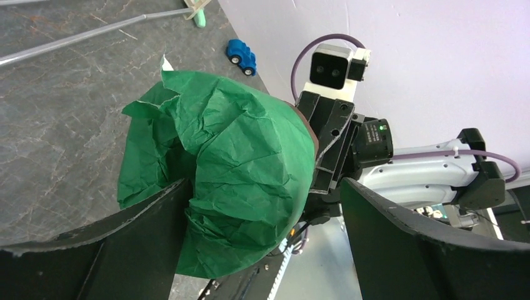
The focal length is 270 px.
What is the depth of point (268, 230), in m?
0.128
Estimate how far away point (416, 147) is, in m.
0.429
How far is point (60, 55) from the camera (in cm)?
33.0
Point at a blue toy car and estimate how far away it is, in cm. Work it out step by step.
Location: (242, 57)
Opposite edges: (228, 43), (255, 70)
Size in the image = √((255 - 228)² + (70 - 43)²) = 38 px
Real size ≈ 9.2 cm
Depth = focal length × real size / size in the image = 270 × 9.2 / 38 = 65.4 cm
